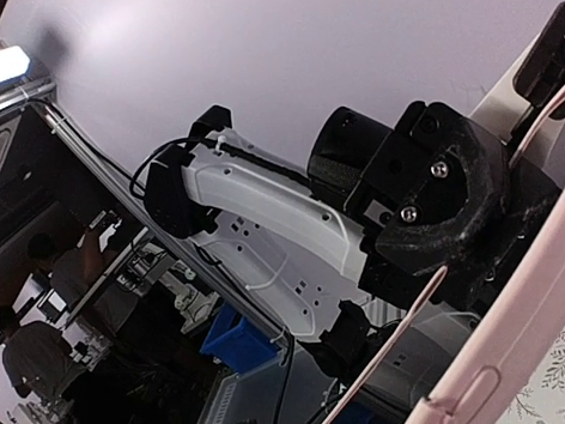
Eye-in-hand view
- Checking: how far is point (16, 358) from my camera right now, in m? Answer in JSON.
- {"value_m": 2.385}
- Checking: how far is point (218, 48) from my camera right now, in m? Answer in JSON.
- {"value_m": 0.593}
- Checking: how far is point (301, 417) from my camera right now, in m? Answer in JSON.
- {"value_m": 0.610}
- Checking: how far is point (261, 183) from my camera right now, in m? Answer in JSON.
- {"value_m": 0.330}
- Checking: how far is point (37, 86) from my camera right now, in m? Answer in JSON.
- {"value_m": 0.650}
